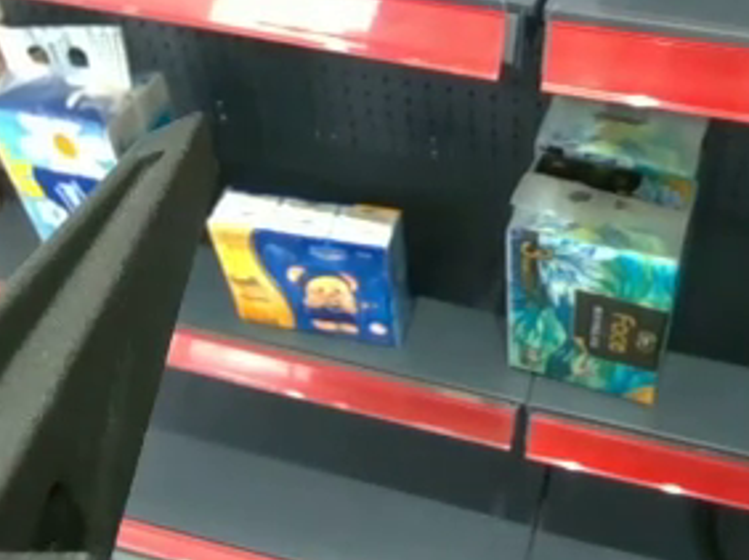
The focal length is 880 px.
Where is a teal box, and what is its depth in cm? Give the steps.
Location: (590, 240)
Edges: (508, 269), (673, 307)
Apparent span = sqrt((673 - 508)^2 + (307 - 269)^2) = 169 px
Real span ≈ 13.1 cm
Distance from the camera = focal length * real span / apparent span = 880 * 13.1 / 169 = 68.2 cm
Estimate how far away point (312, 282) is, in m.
0.756
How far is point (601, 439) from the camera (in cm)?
74.2
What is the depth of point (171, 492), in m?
1.069
